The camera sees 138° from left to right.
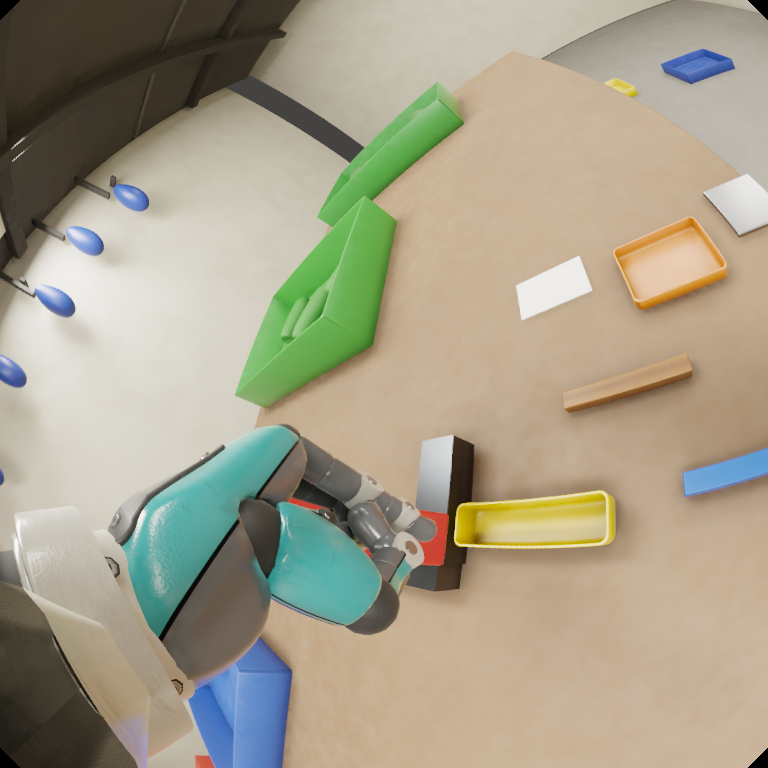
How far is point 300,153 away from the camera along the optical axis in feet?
11.014

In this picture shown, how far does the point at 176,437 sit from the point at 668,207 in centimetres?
245.3

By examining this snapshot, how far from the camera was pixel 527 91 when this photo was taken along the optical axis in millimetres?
713

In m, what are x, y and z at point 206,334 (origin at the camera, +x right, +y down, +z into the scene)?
(-1.344, -0.375, 2.140)

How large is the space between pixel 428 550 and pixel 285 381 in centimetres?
90.5

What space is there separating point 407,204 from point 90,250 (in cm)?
215.9

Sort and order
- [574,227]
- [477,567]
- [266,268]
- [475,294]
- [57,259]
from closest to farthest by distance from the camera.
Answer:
[477,567], [574,227], [475,294], [57,259], [266,268]

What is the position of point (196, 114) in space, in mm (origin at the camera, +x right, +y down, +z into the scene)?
(-2260, -3249, 2381)

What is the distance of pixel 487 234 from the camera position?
59.4 centimetres

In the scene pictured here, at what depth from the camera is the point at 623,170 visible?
0.356m

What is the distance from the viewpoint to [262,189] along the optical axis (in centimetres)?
281.6

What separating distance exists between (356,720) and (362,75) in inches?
237.26

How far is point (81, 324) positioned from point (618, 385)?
2.664m

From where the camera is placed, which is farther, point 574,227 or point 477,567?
point 574,227

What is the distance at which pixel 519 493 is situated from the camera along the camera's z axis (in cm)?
34.5

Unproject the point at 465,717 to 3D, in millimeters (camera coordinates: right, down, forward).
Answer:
(101, 412, 229)

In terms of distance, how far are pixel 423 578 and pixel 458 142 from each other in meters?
1.317

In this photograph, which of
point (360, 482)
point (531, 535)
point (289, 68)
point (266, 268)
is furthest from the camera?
point (289, 68)

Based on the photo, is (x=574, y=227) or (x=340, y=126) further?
(x=340, y=126)

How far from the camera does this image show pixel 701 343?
0.221 meters

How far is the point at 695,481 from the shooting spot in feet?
0.581

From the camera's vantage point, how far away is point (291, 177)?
3139 millimetres

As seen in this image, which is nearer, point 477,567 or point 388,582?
point 388,582
